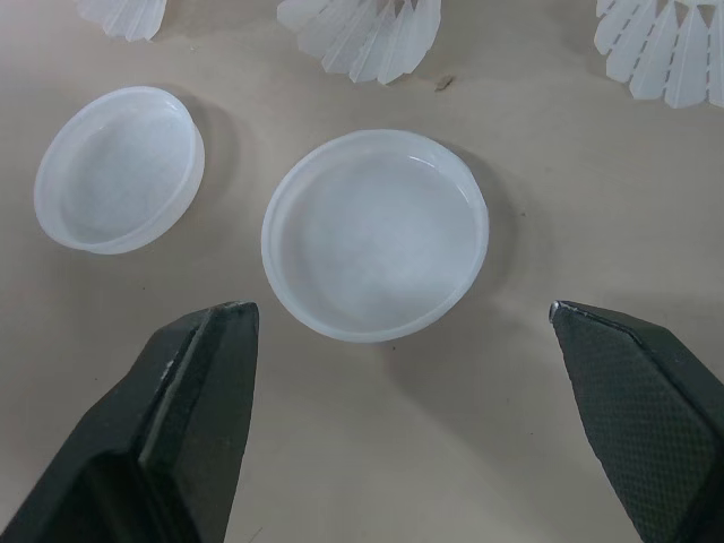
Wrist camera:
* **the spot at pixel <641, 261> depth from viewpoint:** 12.1 centimetres
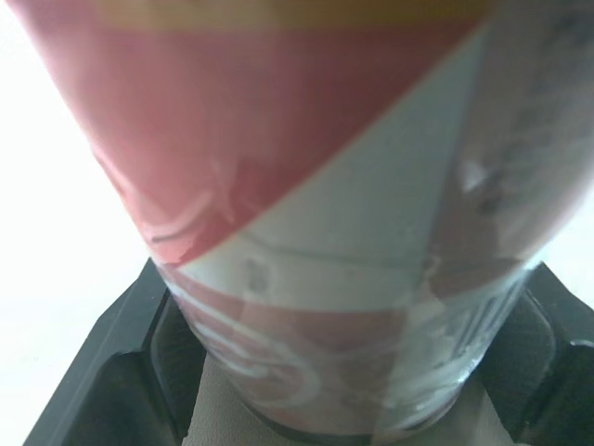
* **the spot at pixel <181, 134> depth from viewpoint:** 4.2 centimetres
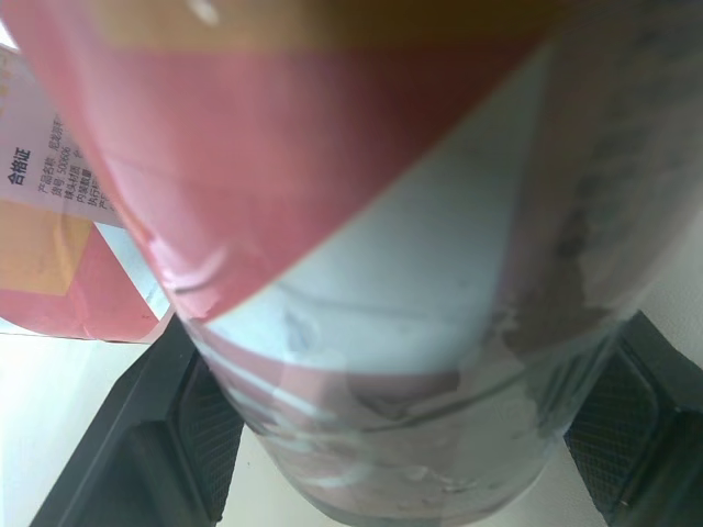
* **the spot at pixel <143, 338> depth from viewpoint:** 13.5 centimetres
